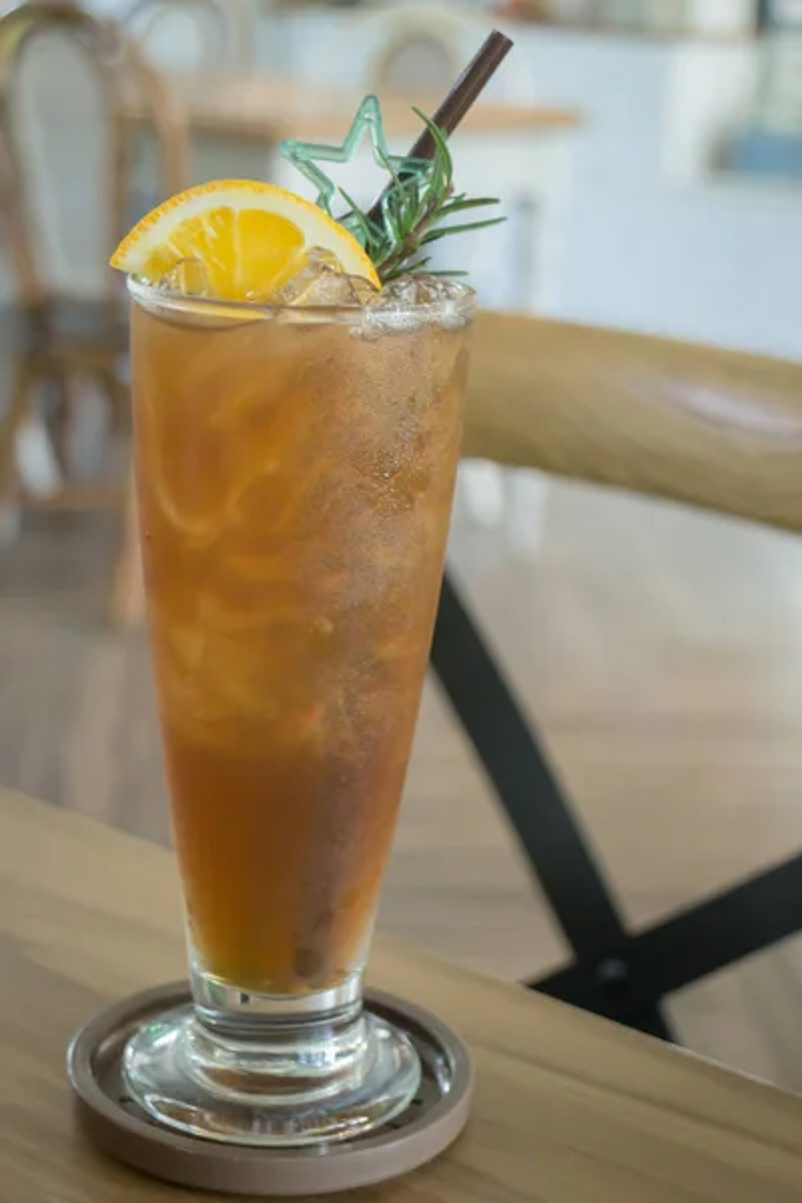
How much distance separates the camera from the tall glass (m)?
0.683
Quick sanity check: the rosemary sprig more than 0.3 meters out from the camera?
Yep
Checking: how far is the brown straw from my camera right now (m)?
0.698
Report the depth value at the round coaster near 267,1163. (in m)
0.657
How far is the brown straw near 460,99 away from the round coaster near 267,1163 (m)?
0.256
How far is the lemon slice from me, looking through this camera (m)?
0.668
